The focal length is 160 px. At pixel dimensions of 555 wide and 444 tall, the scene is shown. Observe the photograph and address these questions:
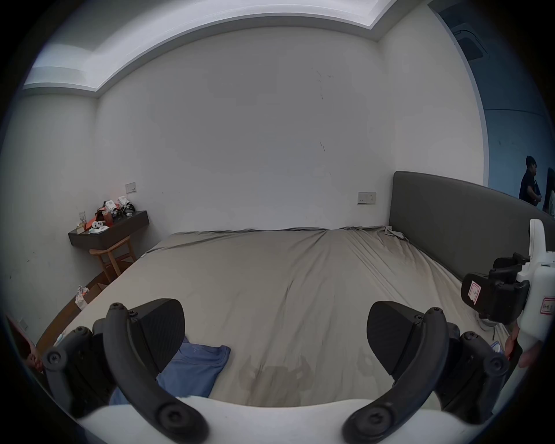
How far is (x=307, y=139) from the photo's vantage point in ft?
3.553

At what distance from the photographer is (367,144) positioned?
1077 millimetres

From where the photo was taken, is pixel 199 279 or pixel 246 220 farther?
pixel 246 220

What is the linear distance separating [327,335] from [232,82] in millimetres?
1590

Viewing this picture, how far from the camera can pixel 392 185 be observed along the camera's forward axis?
3.763ft

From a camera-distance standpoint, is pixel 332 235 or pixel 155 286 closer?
pixel 155 286

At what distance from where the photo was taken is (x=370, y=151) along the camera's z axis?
1.096 m

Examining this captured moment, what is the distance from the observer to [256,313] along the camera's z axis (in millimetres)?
538

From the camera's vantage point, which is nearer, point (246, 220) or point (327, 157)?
point (327, 157)

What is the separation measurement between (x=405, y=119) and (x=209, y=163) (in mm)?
1716

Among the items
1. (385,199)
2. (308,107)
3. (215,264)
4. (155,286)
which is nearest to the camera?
(155,286)

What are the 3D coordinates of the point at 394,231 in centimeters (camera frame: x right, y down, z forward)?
(93.1, 7.4, 109.7)

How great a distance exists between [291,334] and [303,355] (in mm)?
88

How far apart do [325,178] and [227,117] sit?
0.869 m

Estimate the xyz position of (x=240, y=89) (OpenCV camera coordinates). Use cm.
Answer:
(-28.1, -99.7, 94.3)

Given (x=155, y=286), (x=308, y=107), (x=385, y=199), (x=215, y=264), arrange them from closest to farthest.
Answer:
1. (x=155, y=286)
2. (x=215, y=264)
3. (x=308, y=107)
4. (x=385, y=199)

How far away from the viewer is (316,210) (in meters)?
1.260

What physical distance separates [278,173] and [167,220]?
107.3 centimetres

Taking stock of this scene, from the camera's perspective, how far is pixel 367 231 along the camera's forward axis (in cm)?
120.6

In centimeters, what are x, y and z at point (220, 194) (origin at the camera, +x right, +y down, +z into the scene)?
(-44.5, -22.2, 121.5)

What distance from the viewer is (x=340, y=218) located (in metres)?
1.281

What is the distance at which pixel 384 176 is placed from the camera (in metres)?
1.158

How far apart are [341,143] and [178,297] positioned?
1.391 metres
